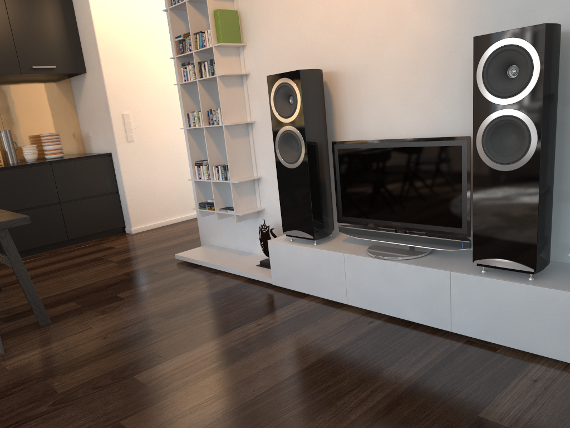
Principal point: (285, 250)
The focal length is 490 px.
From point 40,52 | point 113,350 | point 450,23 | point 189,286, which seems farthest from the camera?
point 40,52

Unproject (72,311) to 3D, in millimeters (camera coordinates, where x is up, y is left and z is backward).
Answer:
(-396, 1403, -3244)

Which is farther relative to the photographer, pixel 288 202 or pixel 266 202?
pixel 266 202

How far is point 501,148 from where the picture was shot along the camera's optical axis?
204 centimetres

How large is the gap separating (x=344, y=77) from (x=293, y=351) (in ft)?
5.26

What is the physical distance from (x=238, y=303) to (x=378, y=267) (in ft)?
3.13

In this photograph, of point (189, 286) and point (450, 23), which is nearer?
point (450, 23)

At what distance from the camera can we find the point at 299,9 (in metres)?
2.98

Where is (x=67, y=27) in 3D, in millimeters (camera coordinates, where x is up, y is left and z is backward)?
(2298, 2232, -5054)

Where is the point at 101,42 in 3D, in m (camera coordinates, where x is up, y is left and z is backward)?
(2.09, 1.84, -4.95)

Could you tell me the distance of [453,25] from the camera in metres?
2.34

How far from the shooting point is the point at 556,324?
200 centimetres

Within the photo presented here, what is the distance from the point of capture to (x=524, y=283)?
2.06 meters

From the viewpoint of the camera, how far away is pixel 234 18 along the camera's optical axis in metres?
3.32

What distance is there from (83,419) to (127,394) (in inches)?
8.2

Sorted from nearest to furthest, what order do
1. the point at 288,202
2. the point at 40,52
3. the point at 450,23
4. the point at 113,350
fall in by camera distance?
the point at 450,23, the point at 113,350, the point at 288,202, the point at 40,52

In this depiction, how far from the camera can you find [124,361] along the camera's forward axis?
2.46 meters

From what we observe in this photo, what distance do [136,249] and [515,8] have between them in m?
3.70

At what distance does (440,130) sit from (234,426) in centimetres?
175

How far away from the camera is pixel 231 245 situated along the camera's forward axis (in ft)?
13.6

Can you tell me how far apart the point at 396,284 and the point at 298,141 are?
987mm

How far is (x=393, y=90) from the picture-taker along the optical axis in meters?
2.66

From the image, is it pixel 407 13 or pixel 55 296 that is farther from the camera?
pixel 55 296
